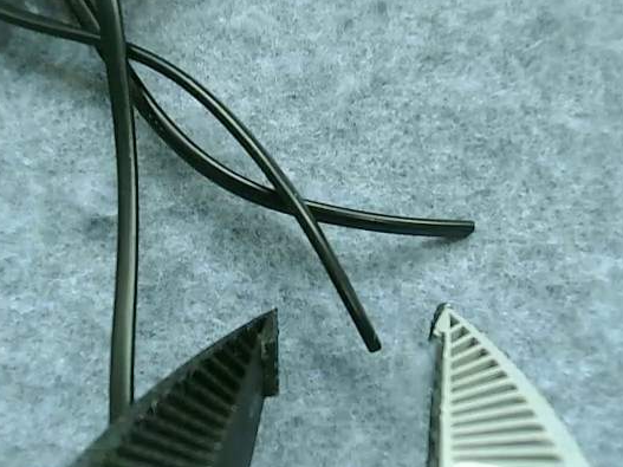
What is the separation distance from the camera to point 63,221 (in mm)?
131

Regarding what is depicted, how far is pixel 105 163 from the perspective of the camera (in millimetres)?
132

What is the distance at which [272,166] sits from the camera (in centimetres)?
11.8

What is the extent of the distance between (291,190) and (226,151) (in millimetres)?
25

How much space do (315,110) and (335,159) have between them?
1.3cm

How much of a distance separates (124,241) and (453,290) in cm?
7.7

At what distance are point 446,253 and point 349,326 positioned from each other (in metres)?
0.029

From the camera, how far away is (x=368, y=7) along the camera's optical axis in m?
0.132

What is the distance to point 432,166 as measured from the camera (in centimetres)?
13.0

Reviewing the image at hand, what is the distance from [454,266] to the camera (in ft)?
0.422

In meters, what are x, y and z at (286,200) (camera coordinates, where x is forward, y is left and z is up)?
(0.118, 0.005, 0.007)

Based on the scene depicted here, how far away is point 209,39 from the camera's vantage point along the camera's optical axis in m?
0.131

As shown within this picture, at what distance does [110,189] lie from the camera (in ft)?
0.433

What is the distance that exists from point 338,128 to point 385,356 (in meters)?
0.056

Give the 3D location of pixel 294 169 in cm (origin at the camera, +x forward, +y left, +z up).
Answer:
(13.0, 0.4, 1.6)

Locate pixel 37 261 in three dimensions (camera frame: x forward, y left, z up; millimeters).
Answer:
(131, 67, -7)

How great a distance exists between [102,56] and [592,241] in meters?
0.127

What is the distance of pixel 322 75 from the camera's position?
131mm
